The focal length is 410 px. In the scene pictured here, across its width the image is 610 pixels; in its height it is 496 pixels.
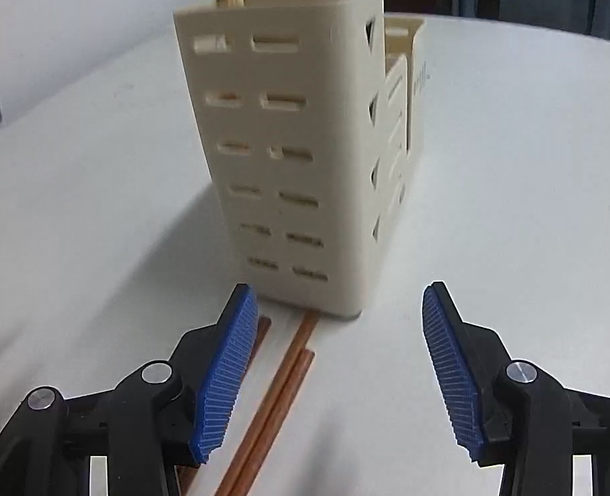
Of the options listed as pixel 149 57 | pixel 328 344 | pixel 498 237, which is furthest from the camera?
pixel 149 57

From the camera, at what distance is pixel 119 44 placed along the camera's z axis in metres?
0.79

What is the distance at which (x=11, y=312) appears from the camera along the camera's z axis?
260 mm

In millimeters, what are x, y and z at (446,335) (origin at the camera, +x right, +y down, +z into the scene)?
(35, 23, 98)

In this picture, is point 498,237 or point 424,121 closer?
point 498,237

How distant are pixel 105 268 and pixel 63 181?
0.571 ft

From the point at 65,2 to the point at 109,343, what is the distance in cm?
77.0

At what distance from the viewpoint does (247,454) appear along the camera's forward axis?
177mm

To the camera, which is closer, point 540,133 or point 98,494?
point 98,494

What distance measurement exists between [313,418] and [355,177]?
4.56 inches

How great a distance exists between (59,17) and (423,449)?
908mm

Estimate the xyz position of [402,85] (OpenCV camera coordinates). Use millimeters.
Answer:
(54, -91, 213)

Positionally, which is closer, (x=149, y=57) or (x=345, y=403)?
(x=345, y=403)

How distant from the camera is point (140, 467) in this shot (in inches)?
2.33

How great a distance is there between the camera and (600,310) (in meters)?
0.20

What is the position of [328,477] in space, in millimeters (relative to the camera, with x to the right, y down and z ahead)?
(8, 104, 165)

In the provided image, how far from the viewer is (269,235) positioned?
0.673ft

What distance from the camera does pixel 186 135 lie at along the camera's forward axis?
16.60 inches

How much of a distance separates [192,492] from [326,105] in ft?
0.60

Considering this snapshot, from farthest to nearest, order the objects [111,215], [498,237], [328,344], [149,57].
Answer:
[149,57] → [111,215] → [498,237] → [328,344]

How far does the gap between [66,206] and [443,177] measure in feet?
1.14

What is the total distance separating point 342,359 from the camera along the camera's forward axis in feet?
0.69

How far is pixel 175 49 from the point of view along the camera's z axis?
2.340 ft
